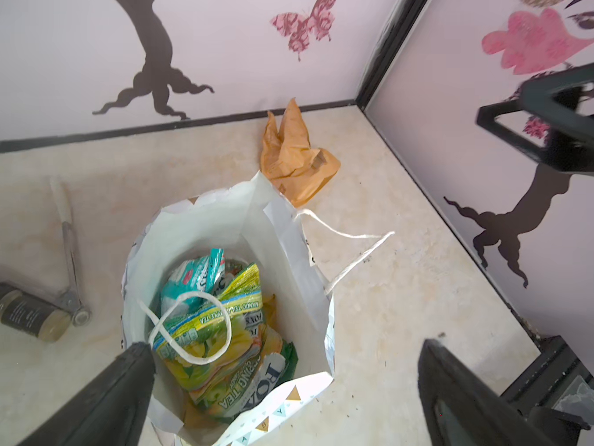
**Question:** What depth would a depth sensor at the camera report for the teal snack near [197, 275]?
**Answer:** Approx. 36.3 cm.

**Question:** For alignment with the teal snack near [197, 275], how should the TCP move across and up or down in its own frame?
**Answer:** Left 10.2 cm / down 16.1 cm.

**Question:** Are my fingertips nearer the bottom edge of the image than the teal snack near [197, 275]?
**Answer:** Yes.

